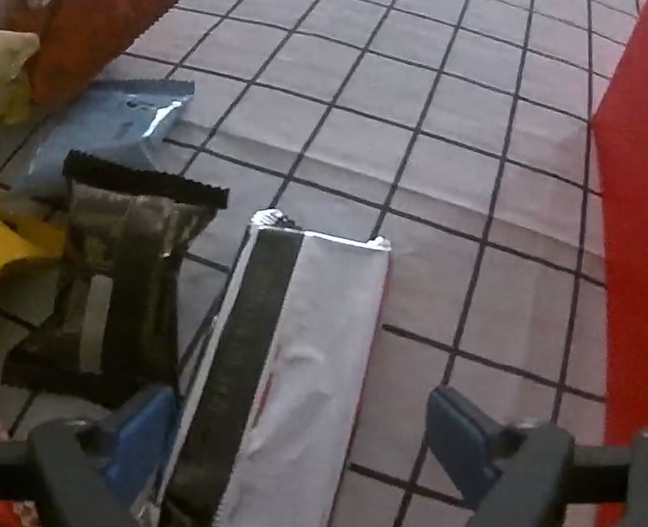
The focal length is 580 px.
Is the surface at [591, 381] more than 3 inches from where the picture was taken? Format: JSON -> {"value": true}
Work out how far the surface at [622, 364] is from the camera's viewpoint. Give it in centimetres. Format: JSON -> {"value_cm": 17.2}
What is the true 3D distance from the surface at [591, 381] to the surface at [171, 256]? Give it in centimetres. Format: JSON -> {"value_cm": 14.5}
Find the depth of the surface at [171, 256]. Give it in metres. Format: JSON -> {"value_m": 0.174}
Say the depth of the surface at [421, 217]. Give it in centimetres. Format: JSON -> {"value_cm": 21.7}
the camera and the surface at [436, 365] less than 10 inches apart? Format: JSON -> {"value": true}
